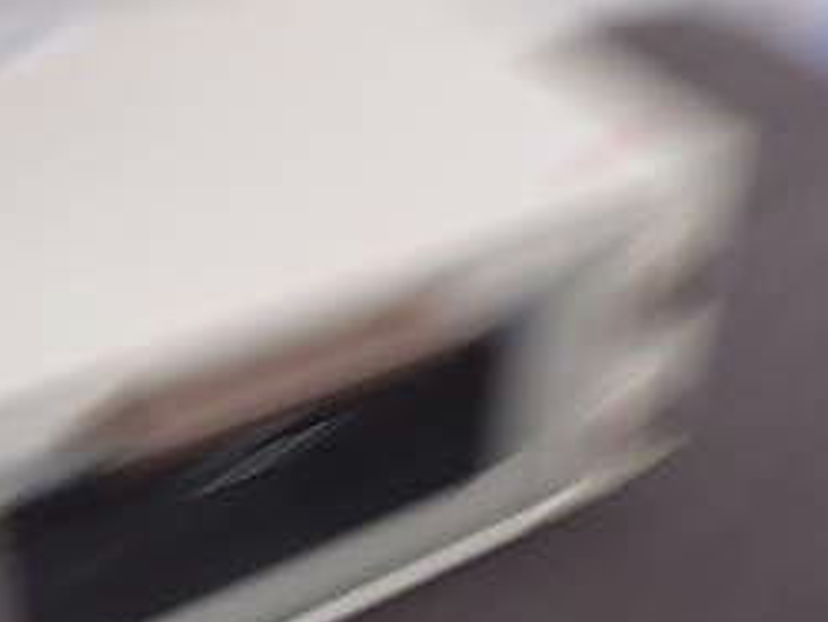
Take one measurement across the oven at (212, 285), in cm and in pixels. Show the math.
True size ≈ 27.6 cm
Edges: (88, 6), (358, 613)
Apparent size = √((358 - 88)² + (613 - 6)²) = 664 px
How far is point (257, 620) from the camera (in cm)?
59.1
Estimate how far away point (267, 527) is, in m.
0.558
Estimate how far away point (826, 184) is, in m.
0.994
